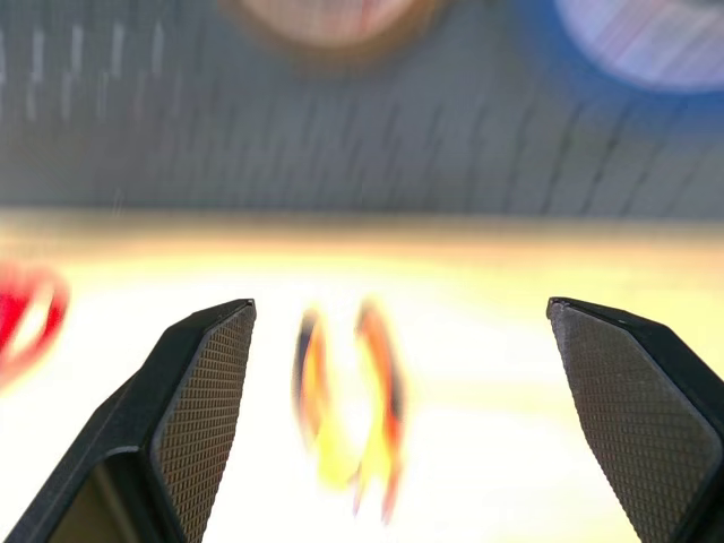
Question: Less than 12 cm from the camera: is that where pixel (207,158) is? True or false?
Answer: False

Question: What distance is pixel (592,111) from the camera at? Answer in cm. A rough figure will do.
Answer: Around 23 cm.

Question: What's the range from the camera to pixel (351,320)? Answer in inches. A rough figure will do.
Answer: 11 in or so.

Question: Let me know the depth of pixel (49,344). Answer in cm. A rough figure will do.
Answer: 30 cm or so.

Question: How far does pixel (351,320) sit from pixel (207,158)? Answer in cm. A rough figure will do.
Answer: roughly 14 cm

